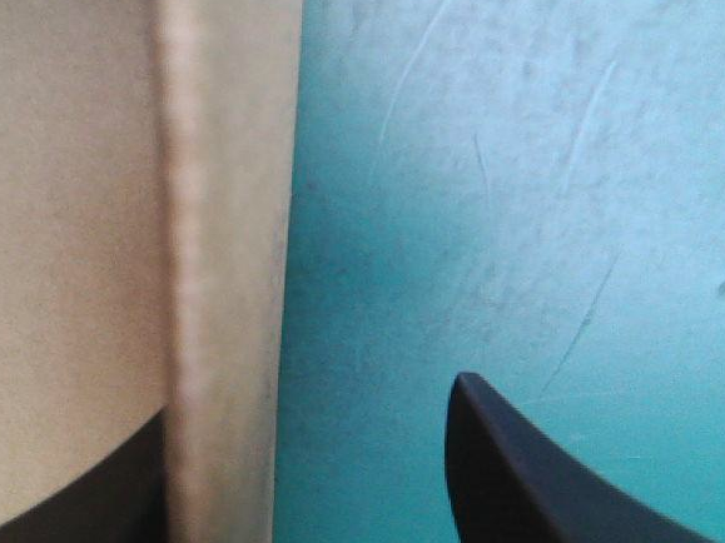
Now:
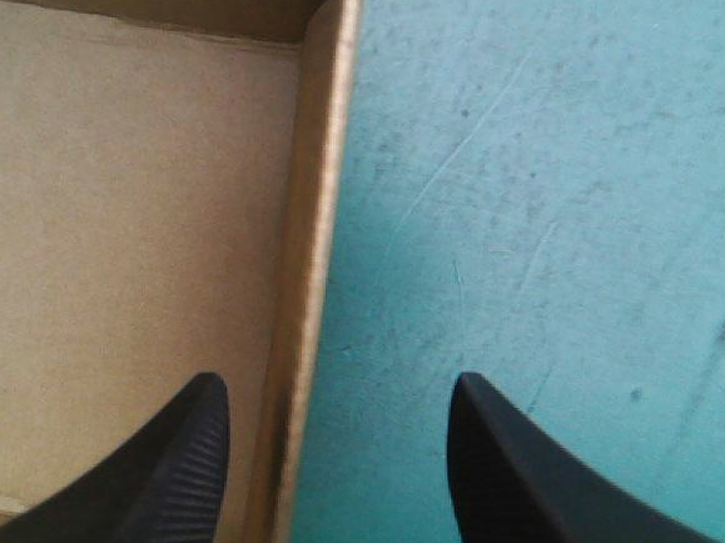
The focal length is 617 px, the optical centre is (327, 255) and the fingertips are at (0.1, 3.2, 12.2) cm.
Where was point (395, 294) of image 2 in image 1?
[397, 194]
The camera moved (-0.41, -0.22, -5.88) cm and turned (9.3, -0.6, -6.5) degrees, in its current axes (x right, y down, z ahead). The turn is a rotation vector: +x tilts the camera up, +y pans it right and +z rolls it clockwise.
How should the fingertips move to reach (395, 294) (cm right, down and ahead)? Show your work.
In image 1: (397, 194)
Lens distortion: small
With the camera's turn undone = (397, 194) rotated by (-9.3, 0.6, 6.5) degrees = (404, 303)
Shift in x = 404 − 395 = 9 px, too small to triangulate
Depth ≈ 21.5 cm
Right of the camera = (x − centre x) × depth ÷ focal length = (395 − 327) × 21.5 ÷ 617 = 2.4 cm
Down from the camera = (y − centre y) × depth ÷ focal length = (294 − 255) × 21.5 ÷ 617 = 1.4 cm
From the fingertips = (right, down, depth) − fingertips = (2.4, 1.4, 21.5) − (0.1, 3.2, 12.2) = (2.3, -1.8, 9.3) cm
Would the fingertips close on that exact spot? no
